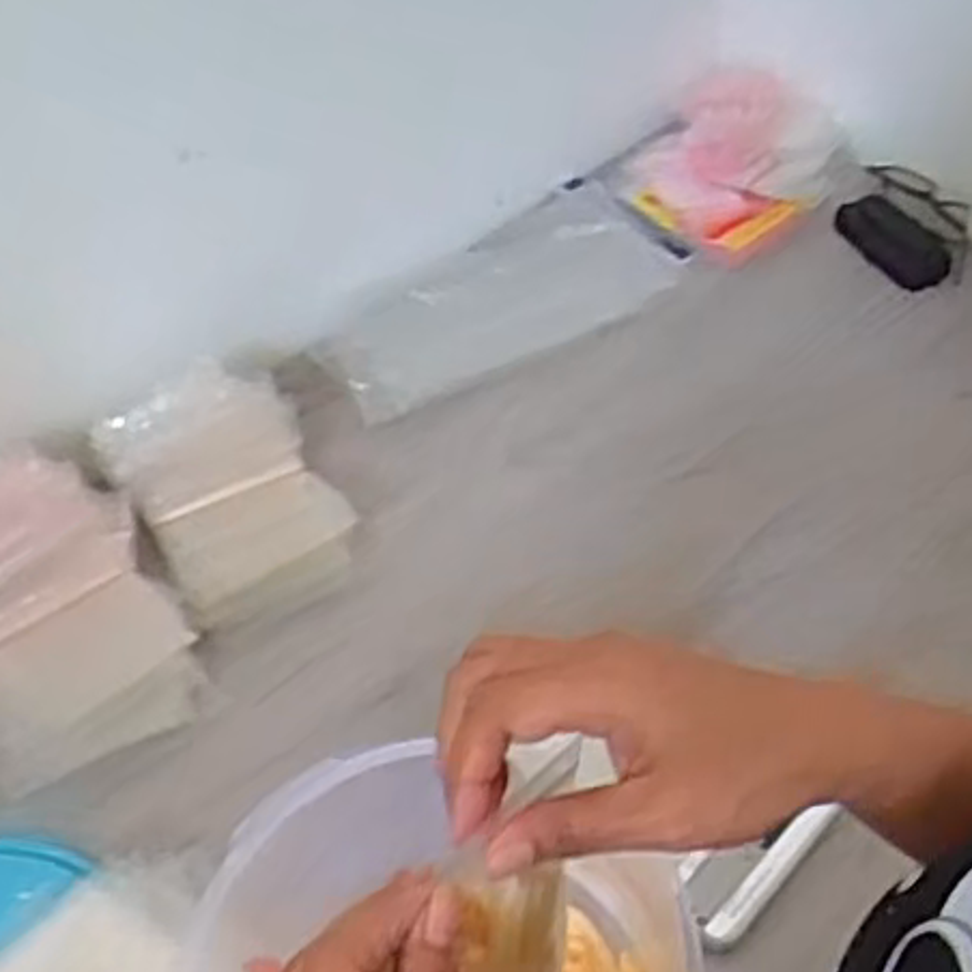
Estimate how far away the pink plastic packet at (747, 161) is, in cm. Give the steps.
Opposite edges: (794, 88), (676, 238)
Actual size ≈ 16.5 cm
Size in pixels = √((794 - 676)² + (238 - 88)²) = 191 px
Focal length ≈ 1290 px
Distance = focal length · actual size / size in pixels = 1290 · 16.5 / 191 = 111.4 cm
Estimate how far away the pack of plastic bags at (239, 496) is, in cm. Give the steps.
Opposite edges: (158, 389), (285, 606)
Actual size ≈ 17.1 cm
Size in pixels = √((285 - 158)² + (606 - 389)²) = 251 px
Distance = focal length · actual size / size in pixels = 1290 · 17.1 / 251 = 87.9 cm
